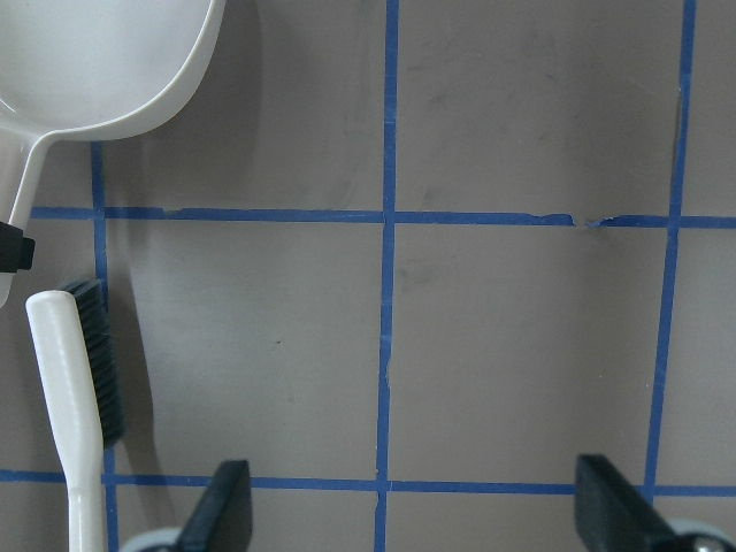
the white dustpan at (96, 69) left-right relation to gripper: Left.
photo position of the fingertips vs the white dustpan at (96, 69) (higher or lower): Lower.
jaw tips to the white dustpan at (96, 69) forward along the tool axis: 29.3 cm.
